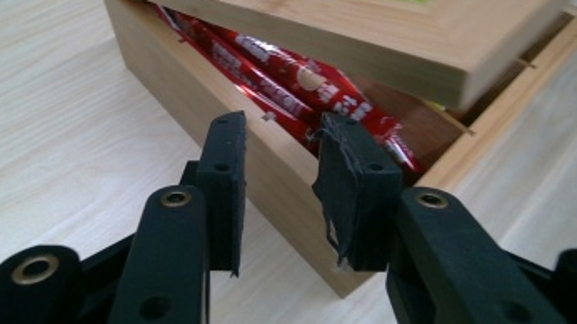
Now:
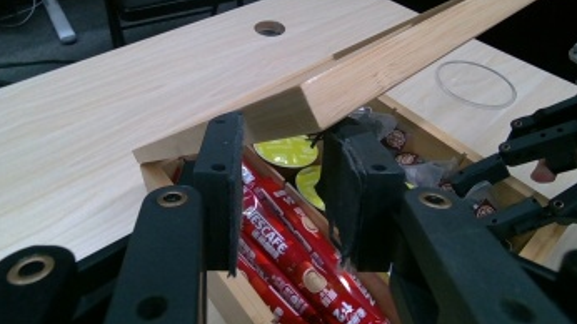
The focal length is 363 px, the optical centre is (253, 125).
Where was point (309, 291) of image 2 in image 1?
[305, 90]
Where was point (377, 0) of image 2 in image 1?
out of view
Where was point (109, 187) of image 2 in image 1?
[71, 41]
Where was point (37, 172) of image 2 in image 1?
out of view
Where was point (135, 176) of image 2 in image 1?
[102, 29]
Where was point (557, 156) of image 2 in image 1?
moved
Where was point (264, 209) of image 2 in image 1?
hidden
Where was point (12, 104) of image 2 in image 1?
out of view
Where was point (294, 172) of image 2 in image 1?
out of view
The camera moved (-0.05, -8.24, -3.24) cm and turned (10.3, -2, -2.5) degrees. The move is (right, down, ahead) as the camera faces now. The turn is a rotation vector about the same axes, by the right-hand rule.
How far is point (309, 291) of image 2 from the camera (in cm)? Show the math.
Match in image 1: (305, 90)
Lens distortion: small
Corrected for the turn = (305, 90) rotated by (-10.3, 2, 2.5) degrees = (318, 158)
Shift in y = 158 − 291 = -133 px
Pixels from centre = 158 − 125 = 33 px
Depth = (focal length × move down − pixels from centre × move ahead) ÷ shift = (363 × (-8.24) − 33 × (-3.24)) ÷ (-133) = (-2991.12 − (-106.92)) ÷ (-133) = -2884.2 ÷ (-133) = 21.7 cm
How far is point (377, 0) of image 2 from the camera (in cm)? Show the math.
Match in image 1: out of view, so can't triangulate
Depth by eye ≈ 66.5 cm
